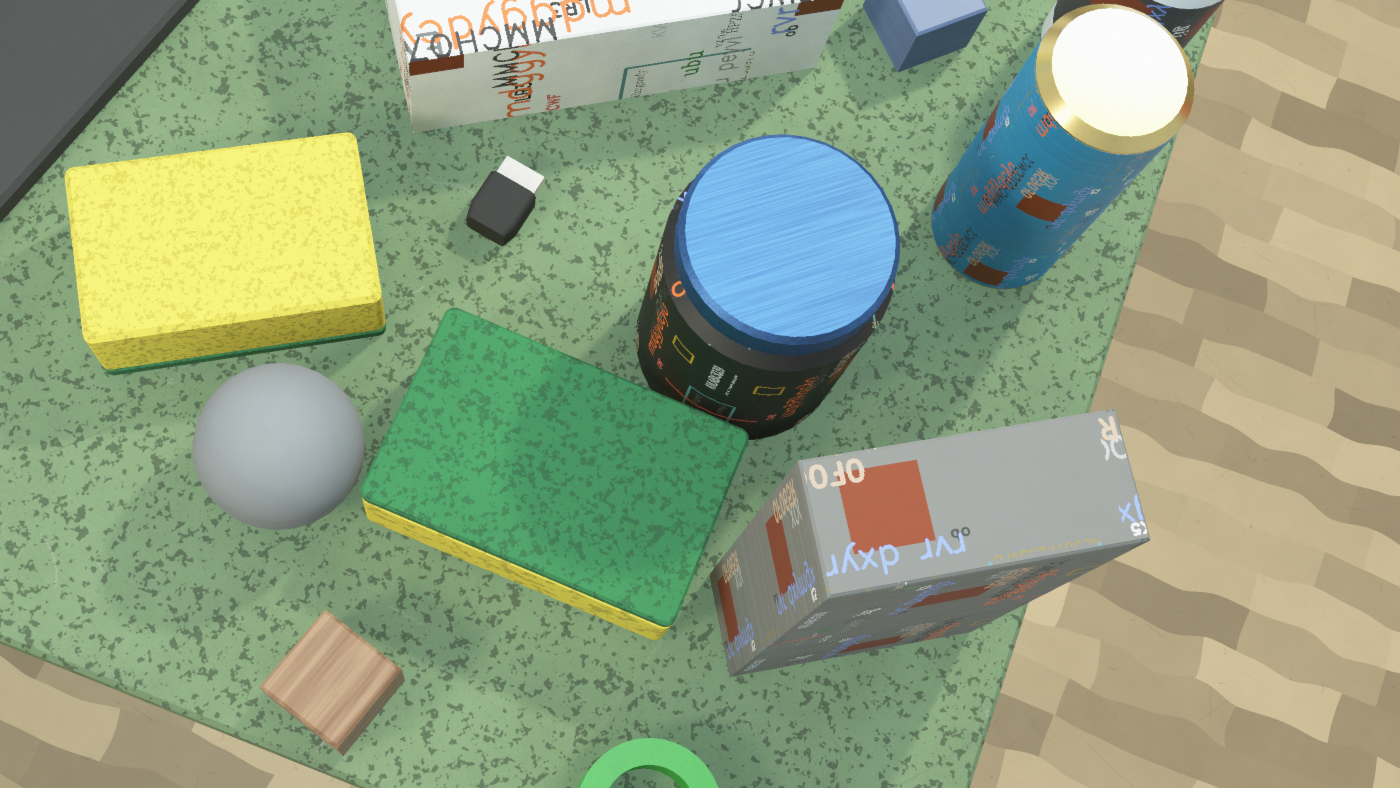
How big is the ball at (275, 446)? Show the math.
True size ≈ 5.5 cm
Edges: (193, 446), (364, 446)
Size in pixels = 364 − 193 = 171 px
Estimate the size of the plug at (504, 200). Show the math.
True size ≈ 3.2 cm
Edges: (484, 236), (524, 166)
Size in pixels = √((524 − 484)² + (236 − 166)²) = 81 px
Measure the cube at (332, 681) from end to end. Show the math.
True size ≈ 3.5 cm
Edges: (292, 649), (375, 715)
Size in pixels = √((375 − 292)² + (715 − 649)²) = 106 px
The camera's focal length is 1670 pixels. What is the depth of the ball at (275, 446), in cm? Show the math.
Distance from the camera = focal length × true size ÷ size in pixels = 1670 × 5.5 ÷ 171 = 53.7 cm
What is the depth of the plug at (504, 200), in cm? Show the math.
Distance from the camera = focal length × true size ÷ size in pixels = 1670 × 3.2 ÷ 81 = 66.0 cm
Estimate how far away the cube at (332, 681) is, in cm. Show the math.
Distance from the camera = focal length × true size ÷ size in pixels = 1670 × 3.5 ÷ 106 = 55.1 cm
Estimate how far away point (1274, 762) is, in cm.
139.1
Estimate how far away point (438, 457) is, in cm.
56.5
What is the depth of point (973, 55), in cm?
68.0
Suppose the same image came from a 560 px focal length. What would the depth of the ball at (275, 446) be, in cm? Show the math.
Distance from the camera = focal length × true size ÷ size in pixels = 560 × 5.5 ÷ 171 = 18.0 cm
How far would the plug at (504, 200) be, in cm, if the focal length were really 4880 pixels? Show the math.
Distance from the camera = focal length × true size ÷ size in pixels = 4880 × 3.2 ÷ 81 = 192.8 cm
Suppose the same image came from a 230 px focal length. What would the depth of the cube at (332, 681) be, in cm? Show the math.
Distance from the camera = focal length × true size ÷ size in pixels = 230 × 3.5 ÷ 106 = 7.6 cm
